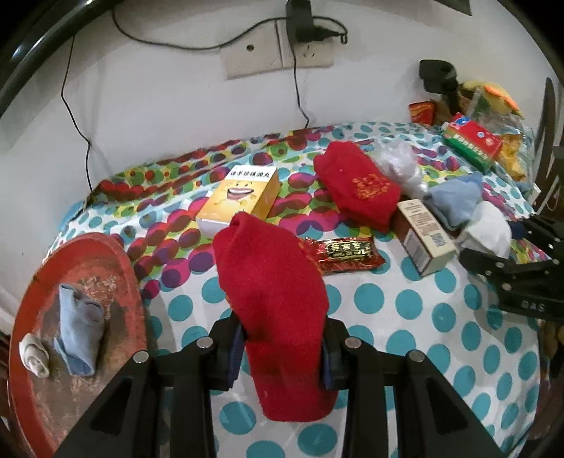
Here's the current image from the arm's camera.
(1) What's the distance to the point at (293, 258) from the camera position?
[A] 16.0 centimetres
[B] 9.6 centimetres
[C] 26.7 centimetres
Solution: B
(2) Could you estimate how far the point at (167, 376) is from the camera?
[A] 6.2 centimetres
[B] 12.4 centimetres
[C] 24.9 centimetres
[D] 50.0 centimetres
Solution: A
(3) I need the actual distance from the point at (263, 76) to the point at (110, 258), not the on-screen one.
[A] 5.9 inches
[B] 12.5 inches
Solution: B
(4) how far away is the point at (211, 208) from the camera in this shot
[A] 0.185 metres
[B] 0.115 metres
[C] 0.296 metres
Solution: A
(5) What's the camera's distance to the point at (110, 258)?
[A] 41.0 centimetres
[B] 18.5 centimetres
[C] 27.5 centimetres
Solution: B
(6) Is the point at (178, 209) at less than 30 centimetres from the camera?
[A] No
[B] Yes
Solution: B
